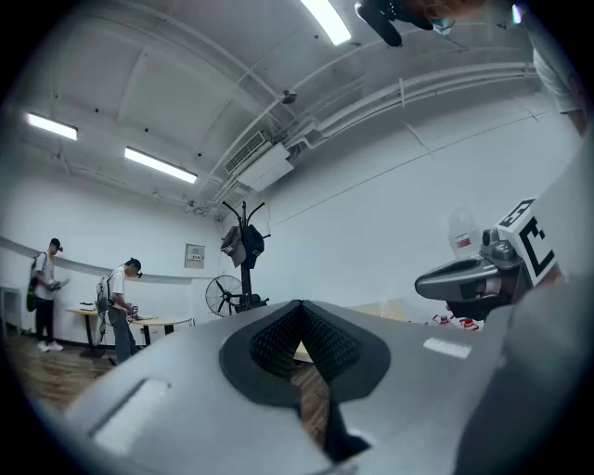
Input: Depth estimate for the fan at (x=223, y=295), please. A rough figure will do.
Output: around 2.2 m
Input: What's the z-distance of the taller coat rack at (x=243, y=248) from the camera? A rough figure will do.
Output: around 0.8 m
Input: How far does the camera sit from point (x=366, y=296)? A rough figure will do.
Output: around 1.3 m
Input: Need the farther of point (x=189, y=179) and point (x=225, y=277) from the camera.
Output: point (x=225, y=277)
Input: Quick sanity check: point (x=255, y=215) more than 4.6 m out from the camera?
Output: no
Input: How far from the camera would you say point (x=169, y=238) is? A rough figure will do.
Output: around 2.3 m
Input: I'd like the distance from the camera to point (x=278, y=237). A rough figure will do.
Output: around 2.2 m
